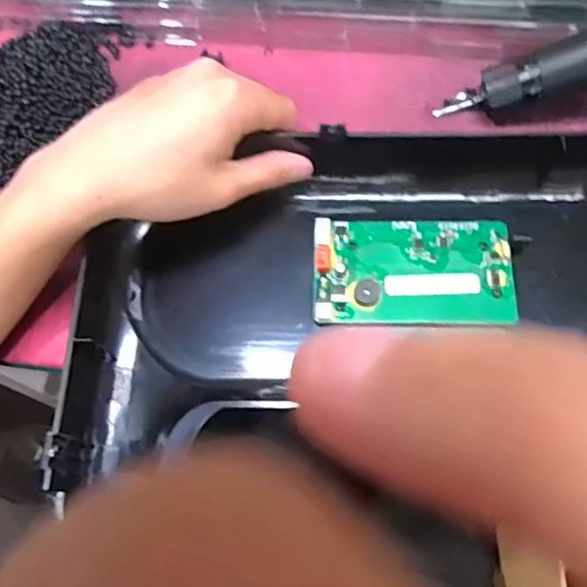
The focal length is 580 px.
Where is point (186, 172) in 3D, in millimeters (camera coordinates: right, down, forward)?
(-52, -58, 278)

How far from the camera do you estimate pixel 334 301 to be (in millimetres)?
308

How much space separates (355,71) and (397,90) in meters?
0.03

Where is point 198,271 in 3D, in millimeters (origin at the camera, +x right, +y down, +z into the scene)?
(-57, -13, 347)

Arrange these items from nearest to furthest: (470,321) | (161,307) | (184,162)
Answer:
(184,162)
(470,321)
(161,307)

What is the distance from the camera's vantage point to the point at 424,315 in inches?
12.09

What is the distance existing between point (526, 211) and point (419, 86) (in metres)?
0.11

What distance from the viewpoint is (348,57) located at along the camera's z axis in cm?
37.9

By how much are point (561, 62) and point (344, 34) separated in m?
0.14

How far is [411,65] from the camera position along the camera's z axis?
0.38 meters

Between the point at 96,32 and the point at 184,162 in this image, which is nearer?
the point at 184,162

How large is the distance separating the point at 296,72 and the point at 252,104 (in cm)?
10.9

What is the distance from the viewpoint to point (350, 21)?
0.38 metres

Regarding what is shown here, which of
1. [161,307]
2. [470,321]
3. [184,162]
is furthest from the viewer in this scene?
[161,307]

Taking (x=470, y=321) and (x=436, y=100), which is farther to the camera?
(x=436, y=100)

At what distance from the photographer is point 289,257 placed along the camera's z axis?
0.37m

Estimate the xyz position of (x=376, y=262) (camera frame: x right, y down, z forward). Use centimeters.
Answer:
(4.6, -1.7, 31.8)

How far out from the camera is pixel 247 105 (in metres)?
0.28

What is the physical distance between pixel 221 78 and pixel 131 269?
11.5cm

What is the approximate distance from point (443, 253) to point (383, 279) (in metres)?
0.04

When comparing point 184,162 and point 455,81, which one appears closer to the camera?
point 184,162

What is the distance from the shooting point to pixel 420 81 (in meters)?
0.37

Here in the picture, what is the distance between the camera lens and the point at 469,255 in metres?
0.32
